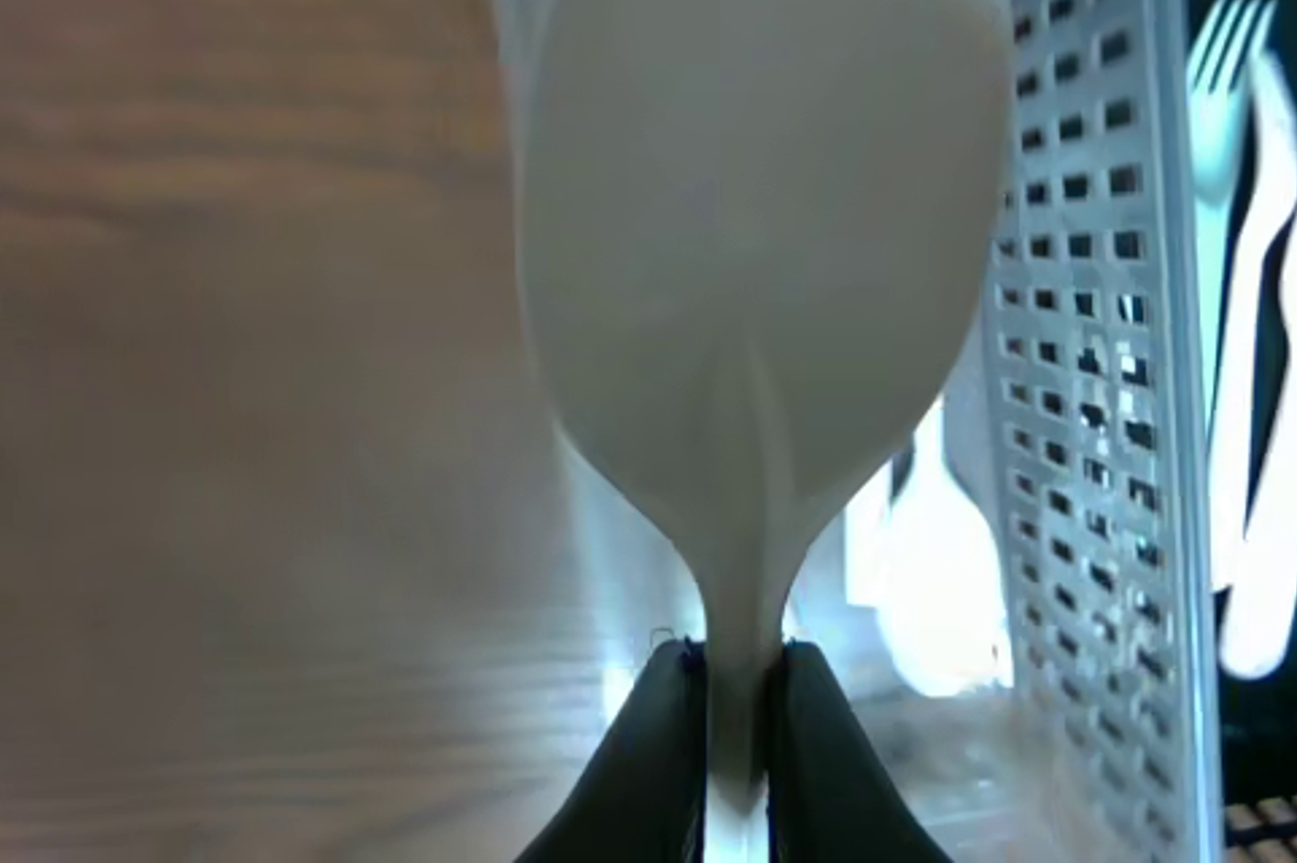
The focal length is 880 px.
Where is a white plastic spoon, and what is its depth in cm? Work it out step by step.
Location: (1274, 106)
Edges: (1225, 587), (1282, 70)
Span in pixels = sqrt((1282 - 1225)**2 + (587 - 70)**2) = 520 px
Real span ~ 15.5 cm
Depth = focal length * real span / span in pixels = 880 * 15.5 / 520 = 26.2 cm
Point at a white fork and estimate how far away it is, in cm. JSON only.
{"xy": [1239, 22], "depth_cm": 24.6}
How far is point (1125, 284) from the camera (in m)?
0.18
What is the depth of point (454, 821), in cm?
27.3
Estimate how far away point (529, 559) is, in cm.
26.3
